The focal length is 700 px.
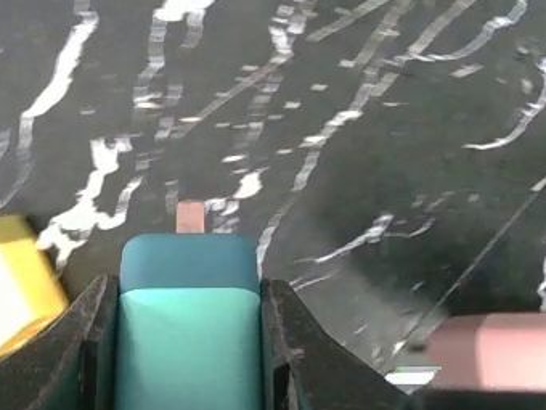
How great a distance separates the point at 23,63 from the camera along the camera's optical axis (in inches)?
10.84

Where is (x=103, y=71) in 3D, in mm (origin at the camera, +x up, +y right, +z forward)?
(50, -64, 257)

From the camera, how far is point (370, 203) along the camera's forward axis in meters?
0.214

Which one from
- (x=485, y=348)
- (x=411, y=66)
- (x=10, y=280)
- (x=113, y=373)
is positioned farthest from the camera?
(x=10, y=280)

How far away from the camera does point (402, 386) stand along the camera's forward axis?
8.41 inches

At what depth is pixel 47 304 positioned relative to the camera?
0.857ft

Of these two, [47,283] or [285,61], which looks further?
[47,283]

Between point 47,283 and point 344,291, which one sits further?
point 47,283

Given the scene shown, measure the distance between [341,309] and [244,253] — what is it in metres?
0.096

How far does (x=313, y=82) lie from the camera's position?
22.0 centimetres

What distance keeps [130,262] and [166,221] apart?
121mm

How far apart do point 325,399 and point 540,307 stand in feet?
0.433

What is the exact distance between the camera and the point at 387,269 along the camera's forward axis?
214 millimetres

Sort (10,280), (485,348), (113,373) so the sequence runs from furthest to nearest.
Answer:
(10,280), (485,348), (113,373)

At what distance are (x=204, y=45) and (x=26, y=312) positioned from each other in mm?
119

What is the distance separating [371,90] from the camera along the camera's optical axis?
0.211m

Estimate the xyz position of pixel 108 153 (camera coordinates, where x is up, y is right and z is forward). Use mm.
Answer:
(19, -62, 259)

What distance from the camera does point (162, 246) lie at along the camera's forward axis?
0.431 ft

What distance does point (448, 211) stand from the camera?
8.03 inches

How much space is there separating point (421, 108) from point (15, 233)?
163 millimetres

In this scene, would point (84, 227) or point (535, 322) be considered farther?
point (84, 227)

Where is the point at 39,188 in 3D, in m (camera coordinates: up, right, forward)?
(0.006, -0.095, 0.277)

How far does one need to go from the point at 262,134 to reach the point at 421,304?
7.4cm
